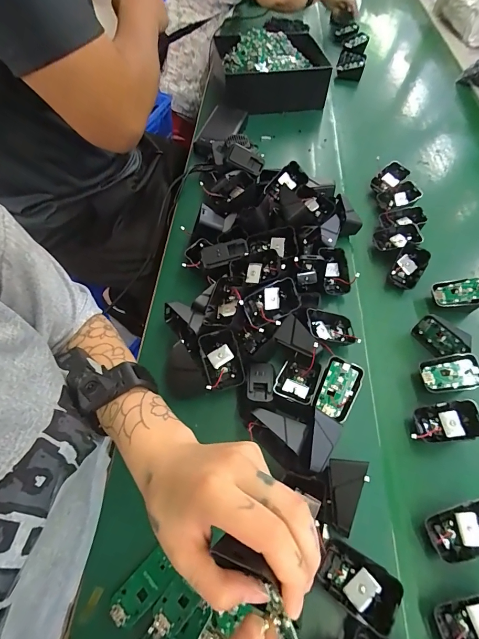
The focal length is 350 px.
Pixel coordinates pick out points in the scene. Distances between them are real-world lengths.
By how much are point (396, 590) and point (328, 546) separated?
0.062 metres

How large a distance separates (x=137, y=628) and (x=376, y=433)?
0.305 metres

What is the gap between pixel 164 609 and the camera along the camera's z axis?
12.29 inches

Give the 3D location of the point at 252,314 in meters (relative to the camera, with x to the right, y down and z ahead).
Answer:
(0.017, -0.007, 0.441)

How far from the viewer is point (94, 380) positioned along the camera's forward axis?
27.3cm

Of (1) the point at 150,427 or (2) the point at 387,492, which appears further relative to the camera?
(2) the point at 387,492

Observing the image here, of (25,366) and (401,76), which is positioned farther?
(401,76)

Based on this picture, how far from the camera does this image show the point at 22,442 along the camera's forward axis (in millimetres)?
217

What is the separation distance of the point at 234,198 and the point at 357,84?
67.7 cm

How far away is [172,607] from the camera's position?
12.30 inches

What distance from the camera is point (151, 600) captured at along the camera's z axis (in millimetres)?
318

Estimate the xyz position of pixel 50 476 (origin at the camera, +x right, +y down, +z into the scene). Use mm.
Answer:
(-128, 106, 239)

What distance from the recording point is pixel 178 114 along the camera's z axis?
126.7 cm

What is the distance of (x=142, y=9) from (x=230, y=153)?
9.76 inches

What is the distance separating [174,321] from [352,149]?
2.788ft

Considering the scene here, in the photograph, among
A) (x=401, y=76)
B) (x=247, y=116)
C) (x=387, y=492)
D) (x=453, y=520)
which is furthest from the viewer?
(x=401, y=76)

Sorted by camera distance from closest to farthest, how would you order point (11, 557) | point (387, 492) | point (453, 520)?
1. point (11, 557)
2. point (453, 520)
3. point (387, 492)

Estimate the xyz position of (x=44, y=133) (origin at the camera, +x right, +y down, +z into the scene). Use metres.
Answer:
(-0.291, -0.279, 0.516)

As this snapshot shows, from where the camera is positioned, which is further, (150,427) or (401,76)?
(401,76)

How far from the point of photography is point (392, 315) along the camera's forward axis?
51.1 centimetres

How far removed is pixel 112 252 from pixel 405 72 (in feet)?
3.855

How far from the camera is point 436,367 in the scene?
441 mm

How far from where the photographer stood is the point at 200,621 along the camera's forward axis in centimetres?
30.5
